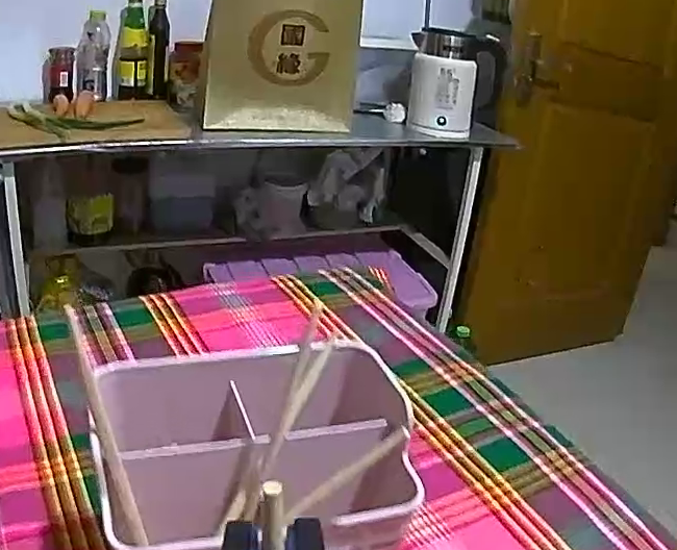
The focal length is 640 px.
Q: I need to know which is nearer the camera, the spot at pixel (x=53, y=31) or the spot at pixel (x=559, y=223).
A: Between the spot at pixel (x=53, y=31) and the spot at pixel (x=559, y=223), the one more in the foreground is the spot at pixel (x=53, y=31).
Q: I need to know which is nearer the camera, the spot at pixel (x=633, y=344) or the spot at pixel (x=33, y=277).
A: Between the spot at pixel (x=633, y=344) and the spot at pixel (x=33, y=277), the one more in the foreground is the spot at pixel (x=33, y=277).
Q: I need to know which is nearer the camera, the spot at pixel (x=77, y=54) or the spot at pixel (x=22, y=286).
A: Between the spot at pixel (x=77, y=54) and the spot at pixel (x=22, y=286), the one more in the foreground is the spot at pixel (x=22, y=286).
